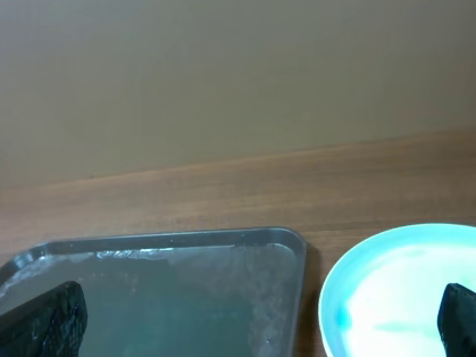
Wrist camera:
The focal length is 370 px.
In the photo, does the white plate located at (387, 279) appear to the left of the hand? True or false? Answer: false
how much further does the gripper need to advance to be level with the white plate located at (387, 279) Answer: 0.178 metres
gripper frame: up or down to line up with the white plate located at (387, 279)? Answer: down
